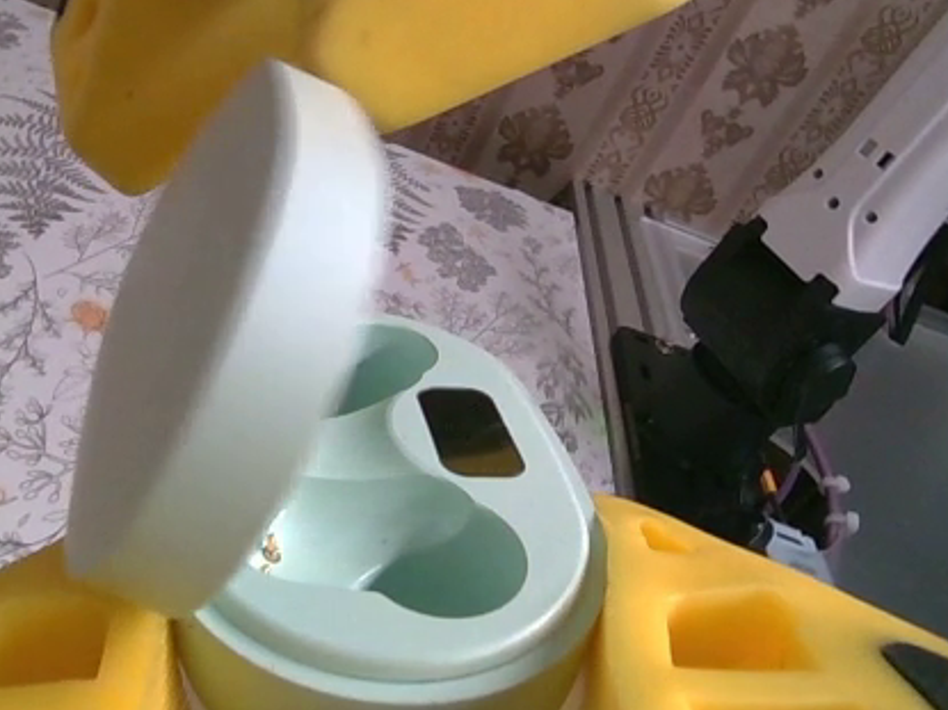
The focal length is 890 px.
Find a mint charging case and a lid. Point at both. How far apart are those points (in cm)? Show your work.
Mint charging case: at (384, 567), depth: about 7.7 cm
Lid: at (231, 341), depth: about 5.9 cm
Gap across the image: about 2.4 cm
Depth gap = 7.7 - 5.9 = 1.8 cm
Total distance = sqrt(gap across the image^2 + depth gap^2) = sqrt(2.4^2 + 1.8^2) = 3.0 cm
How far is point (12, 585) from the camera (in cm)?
7.2
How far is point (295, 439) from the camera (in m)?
0.061
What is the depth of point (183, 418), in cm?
6.1
